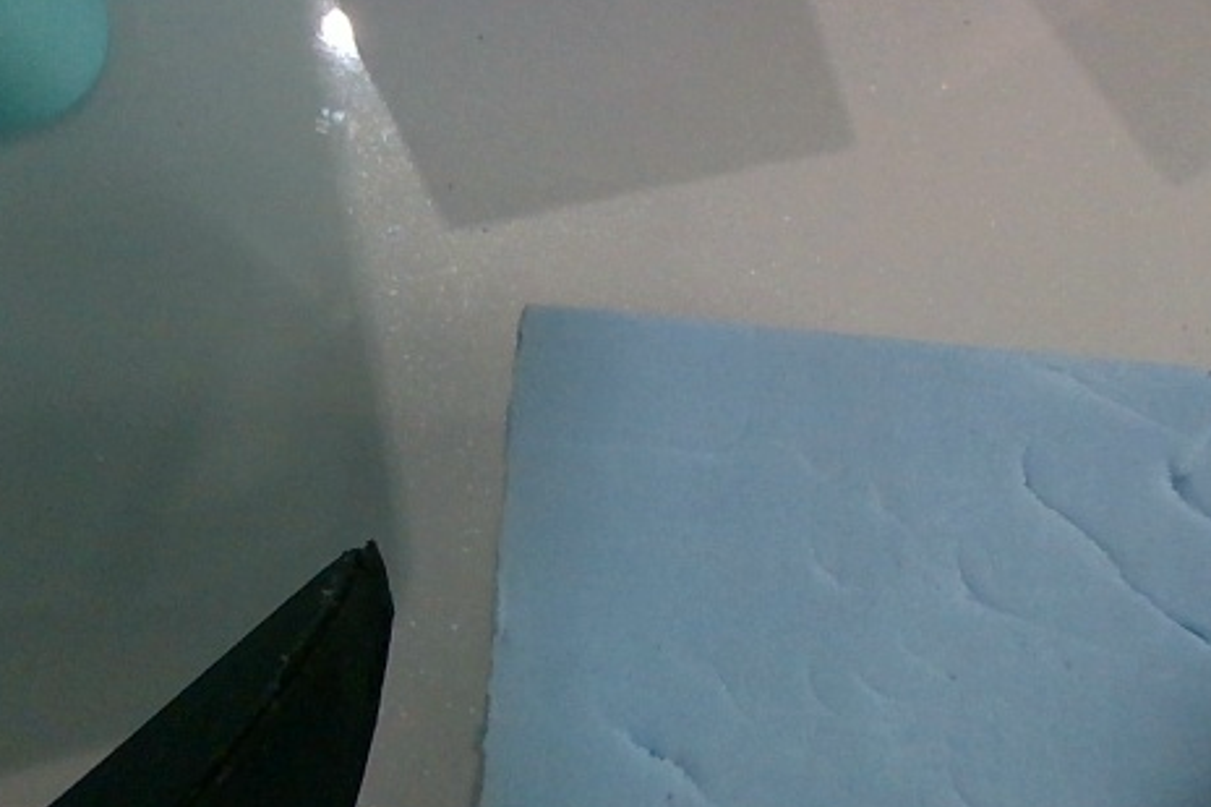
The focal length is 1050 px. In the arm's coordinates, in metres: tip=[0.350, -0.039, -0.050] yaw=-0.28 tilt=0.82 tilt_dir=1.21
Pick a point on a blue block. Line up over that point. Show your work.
Blue block: at (886, 646)
Spot straight below the gripper: (782, 531)
Error right in the picture ≈ 0.002 m
Error up in the picture ≈ -0.011 m
Picture right, in the arm's axes = (cos(yaw), sin(yaw)) = (cos(-0.28), sin(-0.28)) = (0.961, -0.276)
Picture up, in the arm's axes = (-sin(yaw), cos(yaw)) = (0.276, 0.961)
Move = error right · picture right + error up · picture up = 0.002 · (0.961, -0.276) + (-0.011) · (0.276, 0.961) = (-0.001, -0.011) m
Target = tip + move = (0.350, -0.039) + (-0.001, -0.011) = (0.349, -0.050) m
Distance to move = √((-0.001)² + (-0.011)²) = 0.011 m
Lined up already (within 0.02 m)? 0.011 < 0.02, so yes
